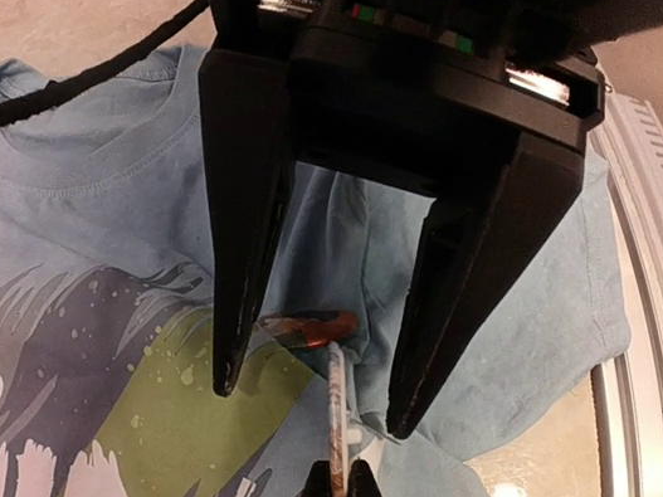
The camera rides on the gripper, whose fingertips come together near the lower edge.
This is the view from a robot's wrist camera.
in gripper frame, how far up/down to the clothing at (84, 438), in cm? 4.3 centimeters down
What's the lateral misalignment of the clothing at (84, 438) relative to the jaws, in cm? 10.0 centimeters to the left
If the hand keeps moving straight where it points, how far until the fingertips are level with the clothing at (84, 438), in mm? approximately 40 millimeters
